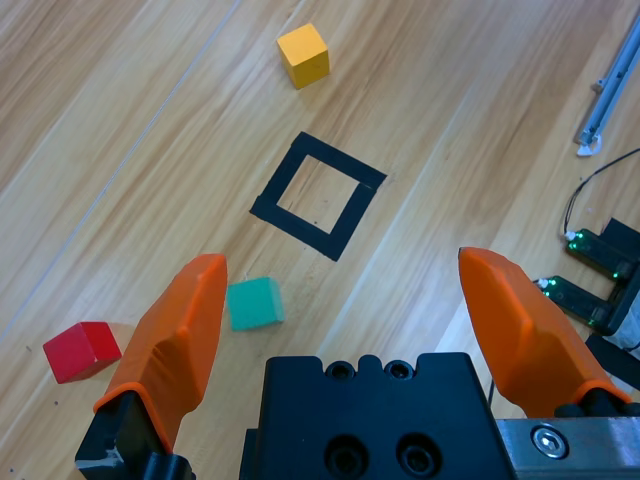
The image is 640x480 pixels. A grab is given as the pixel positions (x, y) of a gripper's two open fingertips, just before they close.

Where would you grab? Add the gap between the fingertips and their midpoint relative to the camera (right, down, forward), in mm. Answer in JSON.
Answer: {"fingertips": [[278, 77], [331, 50]], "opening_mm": 63, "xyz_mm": [-15, -192, 420]}

